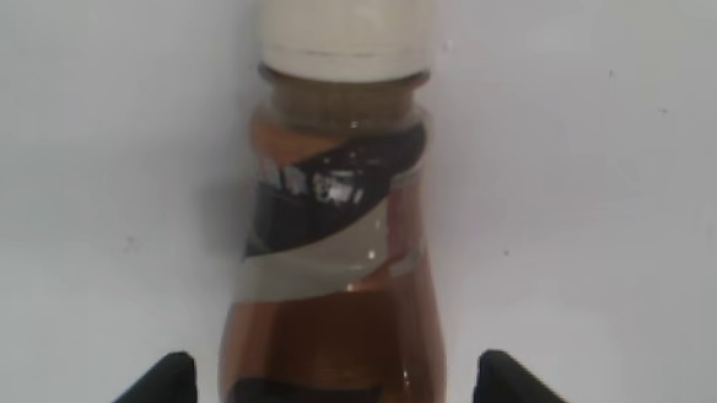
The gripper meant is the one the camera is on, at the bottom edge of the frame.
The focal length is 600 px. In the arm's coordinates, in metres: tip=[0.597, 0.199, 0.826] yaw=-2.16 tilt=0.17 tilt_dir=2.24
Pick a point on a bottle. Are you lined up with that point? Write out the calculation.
Bottle: at (333, 374)
Going straight down, the gripper lands at: (336, 390)
Offset right in the image: about -0.001 m
Offset up in the image: about 0.003 m
Image right, in the arm's axes = (cos(yaw), sin(yaw)) = (cos(-2.16), sin(-2.16)) = (-0.556, -0.831)
Image up, in the arm's axes = (-sin(yaw), cos(yaw)) = (0.831, -0.556)
Move = offset right * image right + offset up * image up = -0.001 * (-0.556, -0.831) + 0.003 * (0.831, -0.556) = (0.003, -0.001) m
New position = tip + move = (0.597, 0.199) + (0.003, -0.001) = (0.600, 0.198) m
Length of the move = sqrt(0.003^2 + (-0.001)^2) = 0.003 m
Lined up (within 0.02 m)? 0.003 < 0.02, so yes
